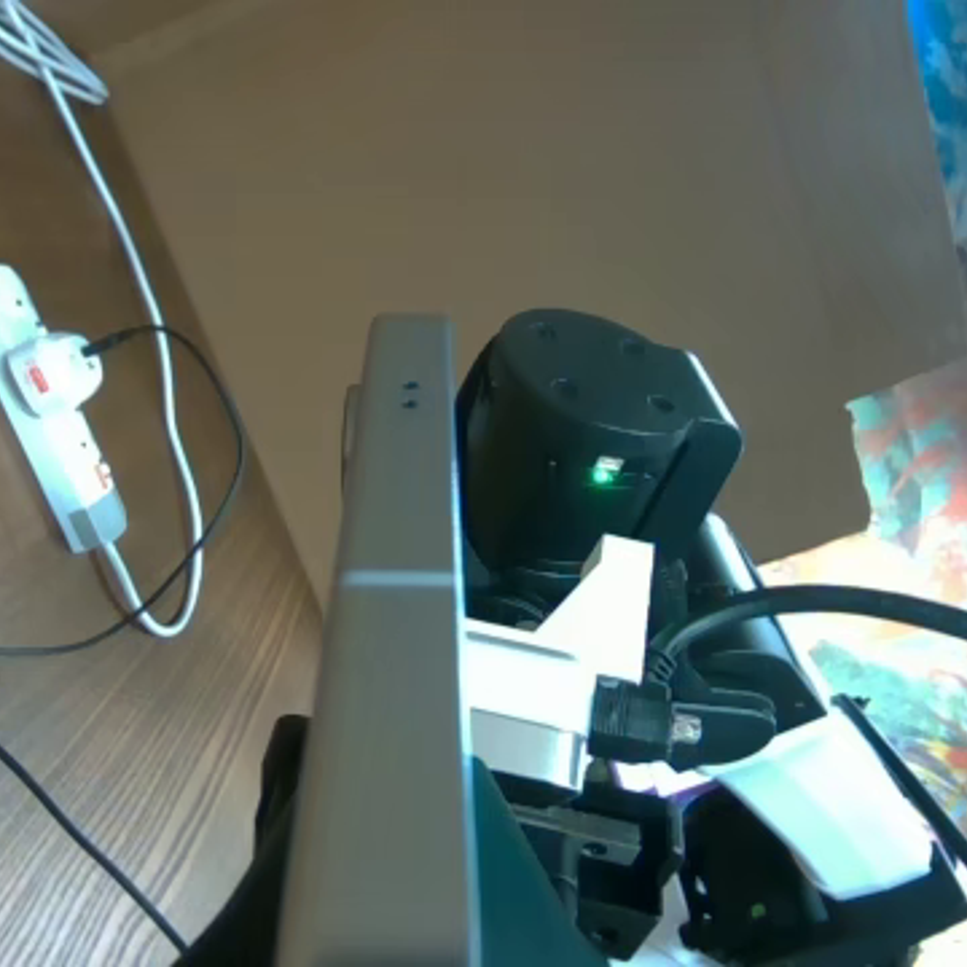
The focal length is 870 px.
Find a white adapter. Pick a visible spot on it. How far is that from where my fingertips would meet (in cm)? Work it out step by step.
Where the fingertips would meet: pixel (401, 794), depth: about 9.5 cm
White adapter: pixel (41, 372), depth: about 56.6 cm
Forward = object depth - fingertip depth = 56.6 - 9.5 = 47.1 cm
Right of the fingertips: about -23.9 cm
Down from the fingertips: about -10.8 cm
Total distance = sqrt(forward^2 + right^2 + down^2) = sqrt(47.1^2 + (-23.9)^2 + (-10.8)^2) = 53.9 cm
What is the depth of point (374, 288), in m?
0.94
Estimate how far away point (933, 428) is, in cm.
239.1
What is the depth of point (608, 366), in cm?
23.1
